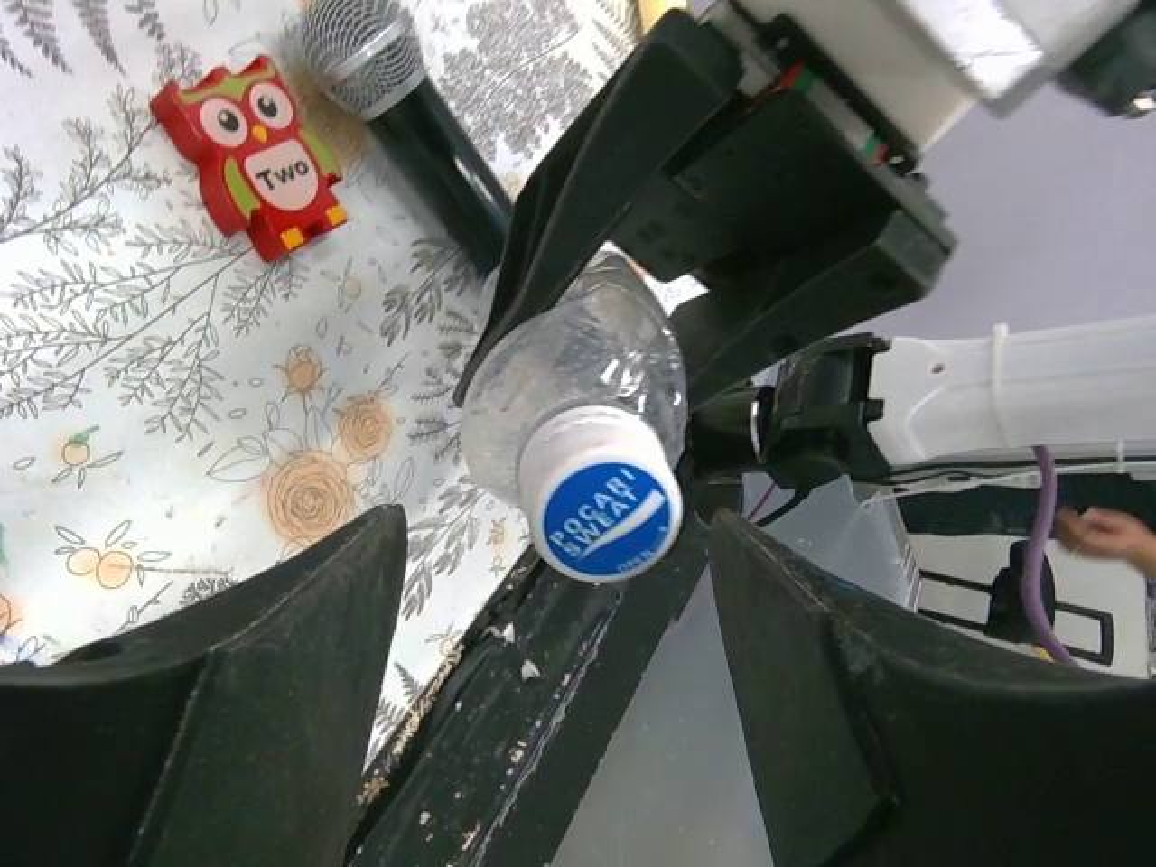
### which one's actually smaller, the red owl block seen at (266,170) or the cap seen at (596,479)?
The cap.

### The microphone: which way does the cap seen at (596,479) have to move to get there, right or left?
Left.

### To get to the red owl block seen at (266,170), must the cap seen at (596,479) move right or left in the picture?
Left.

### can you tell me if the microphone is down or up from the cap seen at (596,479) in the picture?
Up.

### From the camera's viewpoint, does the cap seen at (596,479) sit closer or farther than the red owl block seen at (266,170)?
Closer.

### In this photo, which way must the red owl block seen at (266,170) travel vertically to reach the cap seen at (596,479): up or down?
Down.

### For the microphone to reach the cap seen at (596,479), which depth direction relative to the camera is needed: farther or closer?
Closer.

